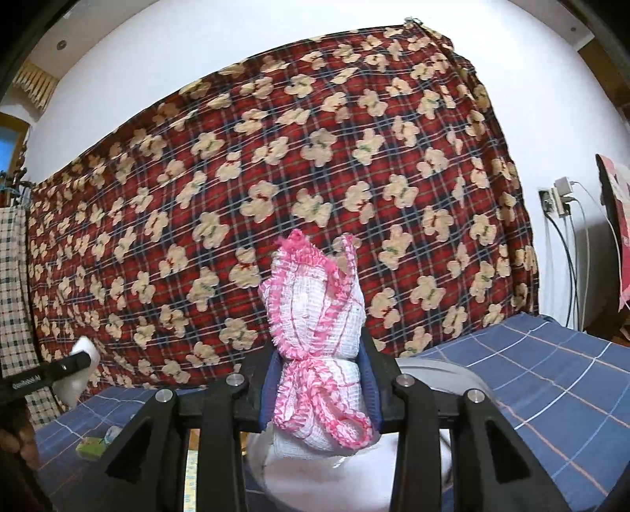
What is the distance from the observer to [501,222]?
0.45 meters

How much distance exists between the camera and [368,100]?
0.43 meters

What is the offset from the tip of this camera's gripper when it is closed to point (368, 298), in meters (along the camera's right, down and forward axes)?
(0.098, 0.017, 0.333)

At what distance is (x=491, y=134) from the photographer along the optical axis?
40.5 centimetres

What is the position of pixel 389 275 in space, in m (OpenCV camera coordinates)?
(0.140, 0.008, 0.459)

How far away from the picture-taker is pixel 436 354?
16.76 inches

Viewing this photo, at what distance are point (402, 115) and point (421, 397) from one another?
56.8 centimetres

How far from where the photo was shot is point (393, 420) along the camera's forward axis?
6.3cm

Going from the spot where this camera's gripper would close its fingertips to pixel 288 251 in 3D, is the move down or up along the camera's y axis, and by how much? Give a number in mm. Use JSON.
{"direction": "up", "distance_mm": 46}

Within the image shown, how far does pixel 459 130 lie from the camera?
0.44 meters

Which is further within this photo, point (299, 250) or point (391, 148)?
point (391, 148)

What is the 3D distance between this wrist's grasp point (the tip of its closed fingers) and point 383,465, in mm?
181

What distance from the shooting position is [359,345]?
0.338ft

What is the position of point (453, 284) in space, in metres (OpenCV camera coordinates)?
(0.286, 0.028, 0.451)

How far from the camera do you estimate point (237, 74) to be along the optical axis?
0.42 meters

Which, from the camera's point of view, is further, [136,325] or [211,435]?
[136,325]

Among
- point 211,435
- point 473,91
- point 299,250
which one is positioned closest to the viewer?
point 211,435

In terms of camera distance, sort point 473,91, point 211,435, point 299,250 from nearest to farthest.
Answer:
1. point 211,435
2. point 299,250
3. point 473,91

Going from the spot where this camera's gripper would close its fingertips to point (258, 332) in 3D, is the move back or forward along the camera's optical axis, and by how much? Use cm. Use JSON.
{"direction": "forward", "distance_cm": 32.3}

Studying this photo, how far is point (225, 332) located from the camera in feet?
1.47

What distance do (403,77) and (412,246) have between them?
444 millimetres

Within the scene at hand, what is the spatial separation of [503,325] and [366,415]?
1.765 ft

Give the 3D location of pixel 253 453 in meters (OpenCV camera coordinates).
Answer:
(-0.066, 0.187, 0.190)

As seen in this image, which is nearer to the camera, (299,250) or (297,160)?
(299,250)

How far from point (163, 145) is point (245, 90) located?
23.1 centimetres

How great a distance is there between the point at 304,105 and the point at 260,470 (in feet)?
2.00

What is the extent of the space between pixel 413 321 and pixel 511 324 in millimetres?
251
